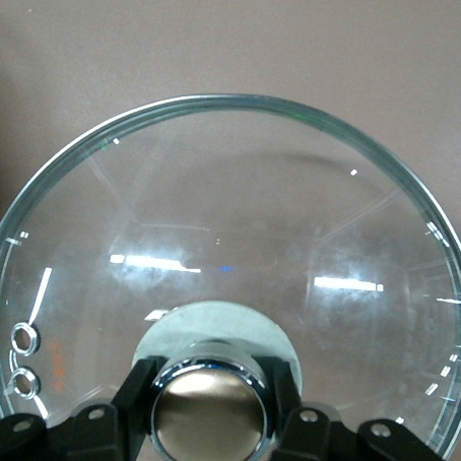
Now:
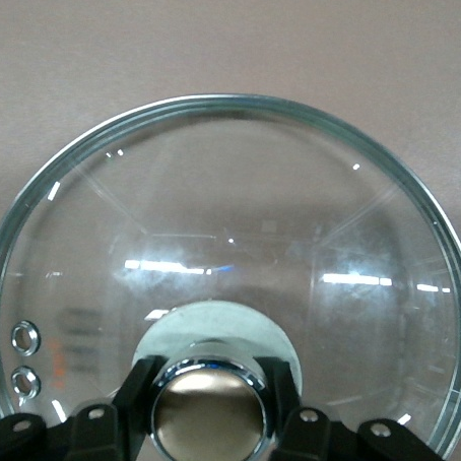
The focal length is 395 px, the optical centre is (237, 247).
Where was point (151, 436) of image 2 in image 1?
moved
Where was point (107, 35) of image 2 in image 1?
[242, 37]
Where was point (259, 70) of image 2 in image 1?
[341, 62]
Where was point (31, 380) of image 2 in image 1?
moved
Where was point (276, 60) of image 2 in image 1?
[354, 55]
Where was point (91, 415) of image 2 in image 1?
on the gripper
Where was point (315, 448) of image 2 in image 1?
on the gripper
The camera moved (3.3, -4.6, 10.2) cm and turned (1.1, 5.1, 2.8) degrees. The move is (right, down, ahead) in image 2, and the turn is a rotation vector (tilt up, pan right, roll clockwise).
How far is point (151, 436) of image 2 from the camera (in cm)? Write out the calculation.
Same point in image 1: it moved, so can't triangulate
Estimated depth ~ 12.9 cm
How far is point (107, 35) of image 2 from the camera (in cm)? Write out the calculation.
Same point in image 1: (242, 37)
Lens distortion: small
With the camera's turn undone = (242, 37) rotated by (-1.1, -5.1, -2.8) degrees = (197, 47)
Shift in x = 197 - 107 = 90 px
Pixels from centre = 197 - 237 = -40 px
Depth = (focal length * move right - pixels from centre * move ahead) / shift = (395 * 3.3 - (-40) * 10.2) / 90 = (1303.5 - (-408)) / 90 = 1711.5 / 90 = 19.0 cm
